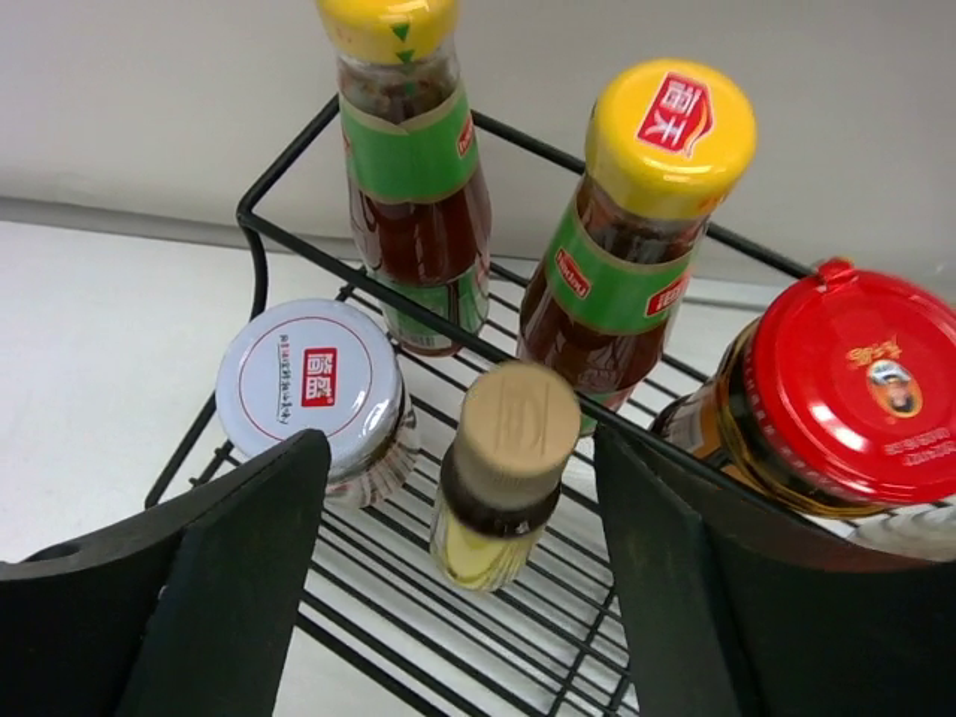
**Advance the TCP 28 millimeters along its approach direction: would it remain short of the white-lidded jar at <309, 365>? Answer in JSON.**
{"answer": true}

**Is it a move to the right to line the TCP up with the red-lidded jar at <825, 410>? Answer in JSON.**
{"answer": true}

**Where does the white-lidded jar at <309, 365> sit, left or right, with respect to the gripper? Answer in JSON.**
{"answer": "left"}

